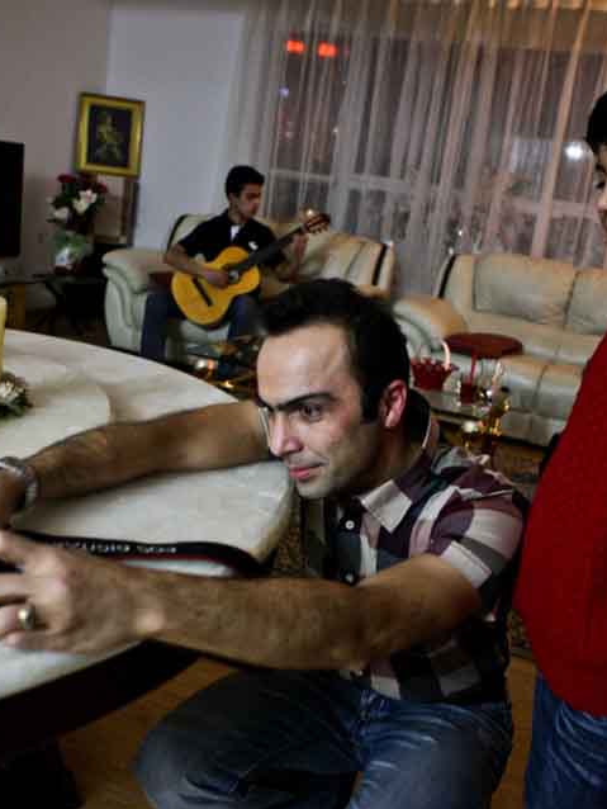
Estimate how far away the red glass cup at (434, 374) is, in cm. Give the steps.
Edge pixels: (411, 367), (452, 367)
True size ≈ 16.5 cm
Size in pixels = 452 - 411 = 41 px
Focal length ≈ 810 px
Distance from the camera = focal length * true size / size in pixels = 810 * 16.5 / 41 = 326.0 cm
